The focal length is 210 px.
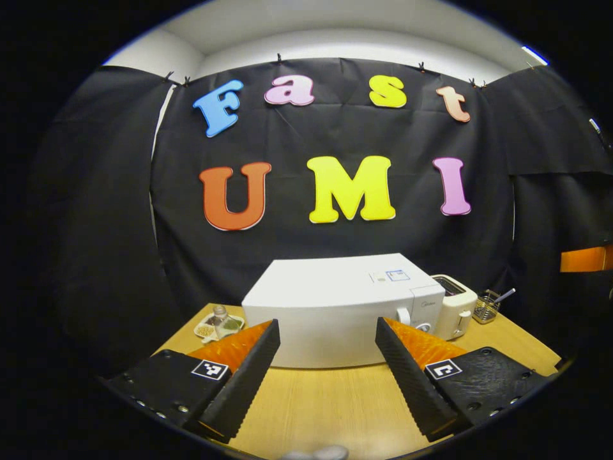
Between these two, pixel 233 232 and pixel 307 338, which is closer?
pixel 307 338

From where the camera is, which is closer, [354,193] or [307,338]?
[307,338]

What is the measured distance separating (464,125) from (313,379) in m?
1.255

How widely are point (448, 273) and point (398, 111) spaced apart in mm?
869

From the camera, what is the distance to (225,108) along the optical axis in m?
0.716

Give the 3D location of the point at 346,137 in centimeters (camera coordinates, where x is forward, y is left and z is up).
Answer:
(73.7, -15.1, 42.5)

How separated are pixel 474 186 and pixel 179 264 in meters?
1.370

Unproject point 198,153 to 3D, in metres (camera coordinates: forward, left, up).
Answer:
(0.727, 0.466, 0.363)

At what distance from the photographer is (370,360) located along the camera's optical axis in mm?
352

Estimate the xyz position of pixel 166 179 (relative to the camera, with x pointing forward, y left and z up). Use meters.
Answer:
(0.714, 0.620, 0.249)

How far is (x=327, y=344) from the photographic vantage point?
340mm

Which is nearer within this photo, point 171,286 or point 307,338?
point 307,338

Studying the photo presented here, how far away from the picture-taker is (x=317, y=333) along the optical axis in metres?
0.334

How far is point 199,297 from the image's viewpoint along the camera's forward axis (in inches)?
30.43

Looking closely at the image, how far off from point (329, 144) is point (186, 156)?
0.612m

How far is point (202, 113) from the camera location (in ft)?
2.332

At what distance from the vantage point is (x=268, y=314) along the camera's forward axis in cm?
33.1

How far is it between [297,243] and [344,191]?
286 mm

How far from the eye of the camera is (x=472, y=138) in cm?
62.7

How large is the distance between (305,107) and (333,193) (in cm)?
44.8

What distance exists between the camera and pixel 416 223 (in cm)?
73.4
